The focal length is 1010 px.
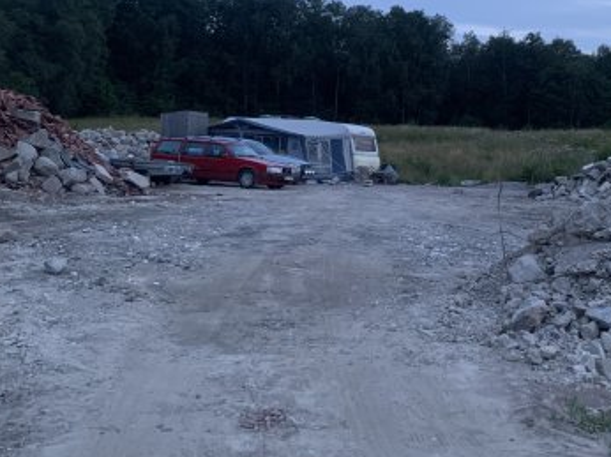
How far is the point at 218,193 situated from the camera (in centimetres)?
3034

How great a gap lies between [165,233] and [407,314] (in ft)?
22.7

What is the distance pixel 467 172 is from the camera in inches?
1581

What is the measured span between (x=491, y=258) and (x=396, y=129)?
5165 centimetres

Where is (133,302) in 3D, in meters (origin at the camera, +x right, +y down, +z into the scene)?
(-1.99, 0.85, 12.18)

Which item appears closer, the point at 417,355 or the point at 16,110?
the point at 417,355

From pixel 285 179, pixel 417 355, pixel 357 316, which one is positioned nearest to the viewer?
pixel 417 355

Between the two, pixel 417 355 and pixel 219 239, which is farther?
pixel 219 239

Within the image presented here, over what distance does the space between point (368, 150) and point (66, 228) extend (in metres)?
25.1

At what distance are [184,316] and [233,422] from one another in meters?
3.89

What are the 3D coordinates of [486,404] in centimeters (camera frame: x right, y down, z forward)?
(149, 145, 834)

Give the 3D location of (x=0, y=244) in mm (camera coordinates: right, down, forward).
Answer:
(-4735, 224, 16453)

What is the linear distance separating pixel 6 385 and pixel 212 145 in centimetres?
2550

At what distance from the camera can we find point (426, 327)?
36.5 feet

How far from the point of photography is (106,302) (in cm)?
1211

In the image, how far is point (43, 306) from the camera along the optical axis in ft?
38.7

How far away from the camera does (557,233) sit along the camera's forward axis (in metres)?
13.6

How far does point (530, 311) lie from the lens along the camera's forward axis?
10871 millimetres

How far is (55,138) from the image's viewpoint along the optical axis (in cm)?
2900

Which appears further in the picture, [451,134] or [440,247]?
[451,134]

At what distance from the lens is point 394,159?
4544 cm

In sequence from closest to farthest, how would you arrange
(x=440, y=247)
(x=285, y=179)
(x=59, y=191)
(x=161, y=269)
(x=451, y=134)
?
(x=161, y=269) < (x=440, y=247) < (x=59, y=191) < (x=285, y=179) < (x=451, y=134)

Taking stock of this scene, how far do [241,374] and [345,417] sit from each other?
1473mm
